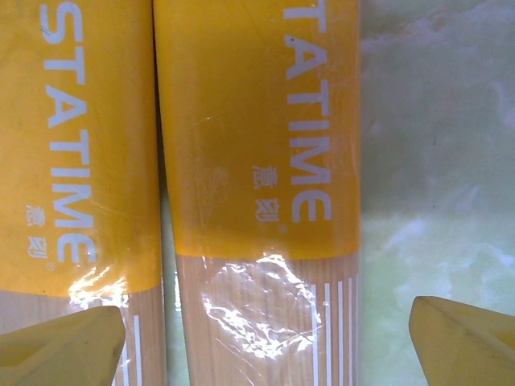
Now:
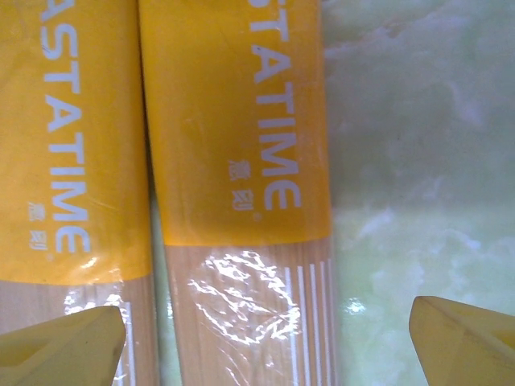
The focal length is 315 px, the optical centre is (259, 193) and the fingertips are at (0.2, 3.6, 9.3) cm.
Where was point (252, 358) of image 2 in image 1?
[270, 378]
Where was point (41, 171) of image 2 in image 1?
[41, 172]
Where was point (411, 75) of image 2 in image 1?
[453, 74]
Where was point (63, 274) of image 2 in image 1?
[65, 285]
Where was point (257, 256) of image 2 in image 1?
[281, 270]
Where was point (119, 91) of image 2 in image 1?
[130, 82]
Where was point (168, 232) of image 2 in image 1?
[181, 241]
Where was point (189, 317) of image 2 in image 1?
[202, 332]
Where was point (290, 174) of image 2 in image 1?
[321, 184]
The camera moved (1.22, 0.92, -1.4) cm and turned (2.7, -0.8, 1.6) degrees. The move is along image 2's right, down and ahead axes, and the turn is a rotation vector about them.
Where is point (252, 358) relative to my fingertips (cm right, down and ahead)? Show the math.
Match in image 1: (270, 378)
Lens distortion: small
Corrected for the turn = (270, 378) rotated by (-2.7, 0.8, -1.6) degrees = (280, 398)
Parallax in y = 398 - 358 = 40 px
Pixels from centre = 398 - 193 = 205 px
Depth = (focal length × move down - pixels from centre × move ahead) / parallax = (315 × 0.92 - 205 × (-1.4)) / 40 = (289.8 - (-287)) / 40 = 576.8 / 40 = 14.4 cm
Right of the camera ≈ -0.3 cm
Down from the camera ≈ 7.7 cm
From the fingertips = (right, down, depth) - fingertips = (-0.3, 7.7, 14.4) - (0.2, 3.6, 9.3) = (-0.5, 4.1, 5.1) cm
Is that point where the fingertips would close? no
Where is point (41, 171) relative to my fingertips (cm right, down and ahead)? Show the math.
Match in image 1: (41, 172)
Lens distortion: small
Corrected for the turn = (41, 172) rotated by (-2.7, 0.8, -1.6) degrees = (47, 193)
Parallax in y = 193 - 171 = 22 px
Pixels from centre = 193 - 193 = 0 px
Depth = (focal length × move down - pixels from centre × move ahead) / parallax = (315 × 0.92 - 0 × (-1.4)) / 22 = (289.8 - 0) / 22 = 289.8 / 22 = 13.2 cm
Right of the camera ≈ -9.3 cm
Down from the camera ≈ -0.9 cm
From the fingertips = (right, down, depth) - fingertips = (-9.3, -0.9, 13.2) - (0.2, 3.6, 9.3) = (-9.5, -4.5, 3.9) cm
Is that point where the fingertips would close? no
